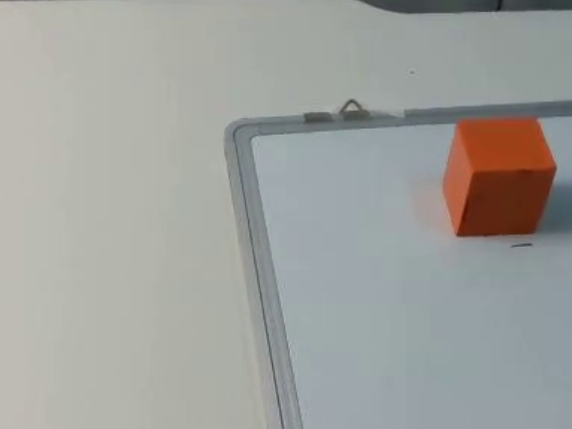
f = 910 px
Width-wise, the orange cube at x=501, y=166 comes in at 7 cm.
